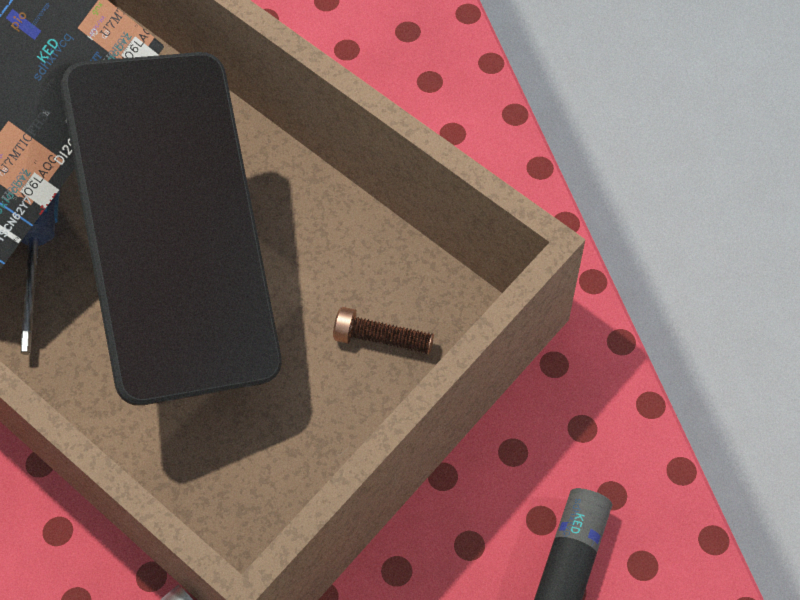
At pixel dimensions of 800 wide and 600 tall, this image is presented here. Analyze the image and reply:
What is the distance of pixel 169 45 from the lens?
707 millimetres

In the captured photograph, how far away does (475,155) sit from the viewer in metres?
0.679

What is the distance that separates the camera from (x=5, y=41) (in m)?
0.575

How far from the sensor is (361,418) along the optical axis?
0.617m

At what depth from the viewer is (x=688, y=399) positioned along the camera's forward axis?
54.49 inches

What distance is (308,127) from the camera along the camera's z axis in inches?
25.99

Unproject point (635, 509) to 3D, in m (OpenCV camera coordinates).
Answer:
(0.099, 0.088, 0.600)

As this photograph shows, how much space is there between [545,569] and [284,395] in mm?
137

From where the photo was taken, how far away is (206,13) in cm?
64.6

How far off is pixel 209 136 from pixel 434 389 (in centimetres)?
14.8

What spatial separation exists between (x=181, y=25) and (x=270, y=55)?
7.0cm

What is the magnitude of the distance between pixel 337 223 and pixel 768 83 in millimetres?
1004

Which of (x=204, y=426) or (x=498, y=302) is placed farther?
(x=204, y=426)

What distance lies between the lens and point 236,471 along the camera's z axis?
608mm

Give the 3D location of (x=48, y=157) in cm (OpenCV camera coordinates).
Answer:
(-14.6, -5.9, 59.2)

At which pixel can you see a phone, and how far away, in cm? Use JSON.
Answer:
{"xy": [170, 226], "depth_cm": 58.3}

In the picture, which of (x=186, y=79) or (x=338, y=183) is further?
(x=338, y=183)

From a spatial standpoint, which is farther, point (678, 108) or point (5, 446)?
point (678, 108)
